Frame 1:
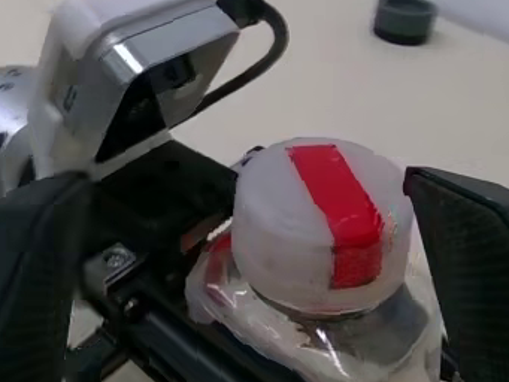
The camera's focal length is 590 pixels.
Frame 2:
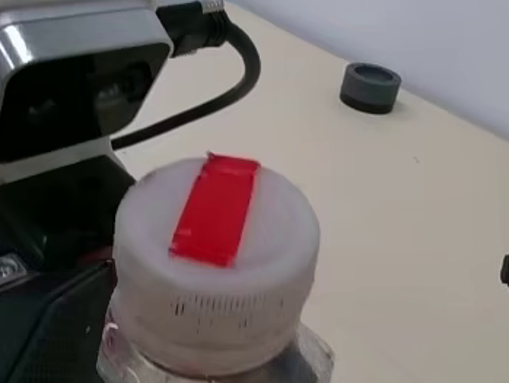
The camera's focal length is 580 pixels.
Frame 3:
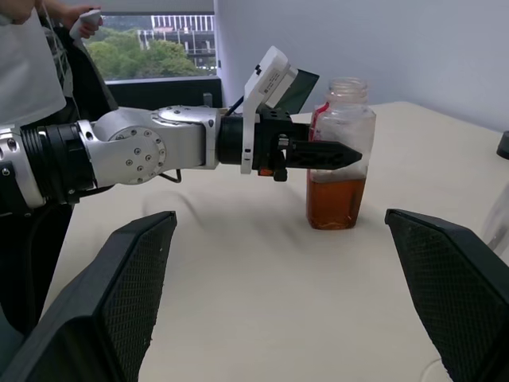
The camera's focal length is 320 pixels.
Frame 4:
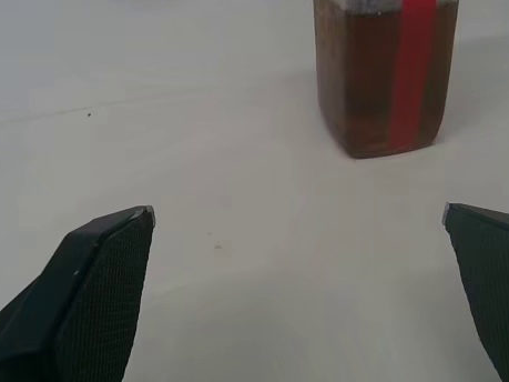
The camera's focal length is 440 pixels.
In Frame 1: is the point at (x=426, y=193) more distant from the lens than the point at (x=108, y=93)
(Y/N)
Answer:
N
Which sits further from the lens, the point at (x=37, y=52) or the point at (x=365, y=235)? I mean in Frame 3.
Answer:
It's the point at (x=37, y=52).
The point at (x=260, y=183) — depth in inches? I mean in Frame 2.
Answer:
That's 5.2 in.
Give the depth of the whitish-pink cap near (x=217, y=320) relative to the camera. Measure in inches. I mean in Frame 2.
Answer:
I'd estimate 4.3 in.
